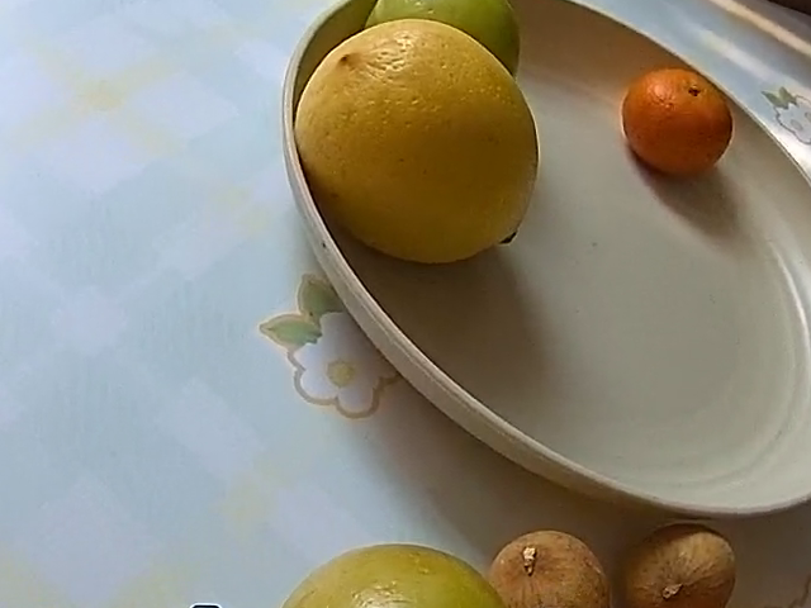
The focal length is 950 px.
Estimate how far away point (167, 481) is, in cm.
19.4
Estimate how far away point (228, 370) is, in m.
0.214
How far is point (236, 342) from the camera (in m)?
0.218
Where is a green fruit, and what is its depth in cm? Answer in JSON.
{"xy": [466, 1], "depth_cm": 24.7}
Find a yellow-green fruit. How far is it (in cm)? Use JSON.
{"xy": [417, 139], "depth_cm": 20.7}
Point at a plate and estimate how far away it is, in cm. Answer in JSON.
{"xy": [670, 345], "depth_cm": 26.7}
